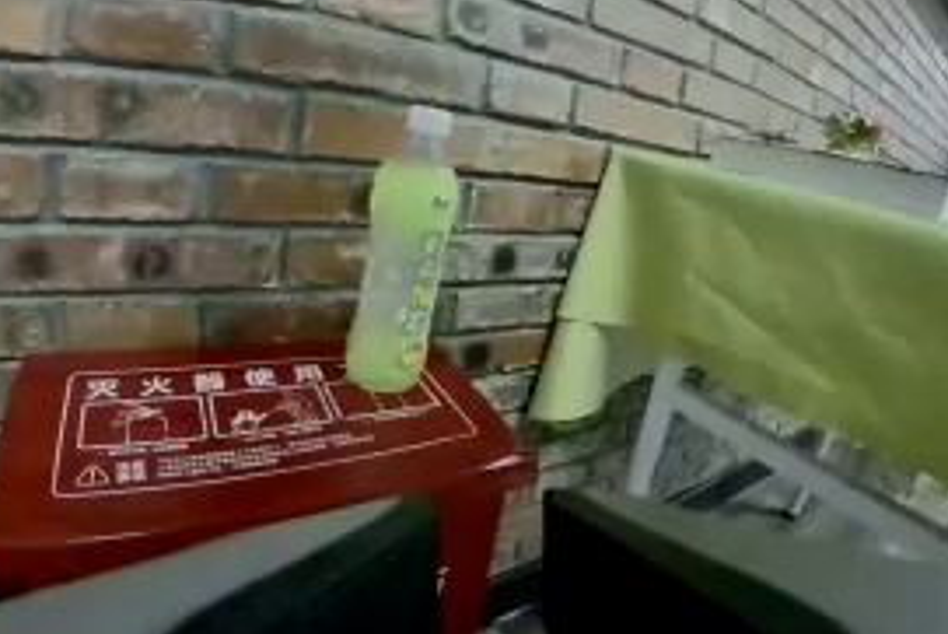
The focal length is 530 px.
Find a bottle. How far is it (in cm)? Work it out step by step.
Pixel: (414, 194)
Edges: (384, 389), (427, 109)
Apparent size = √((427 − 384)² + (389 − 109)²) = 283 px
Physical size ≈ 21.2 cm
Distance from the camera = focal length × physical size ÷ apparent size = 530 × 21.2 ÷ 283 = 39.7 cm
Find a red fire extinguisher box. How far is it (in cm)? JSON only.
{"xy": [127, 453], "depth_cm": 27.9}
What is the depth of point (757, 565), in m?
0.070
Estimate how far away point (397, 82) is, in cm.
45.2
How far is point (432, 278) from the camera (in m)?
0.390
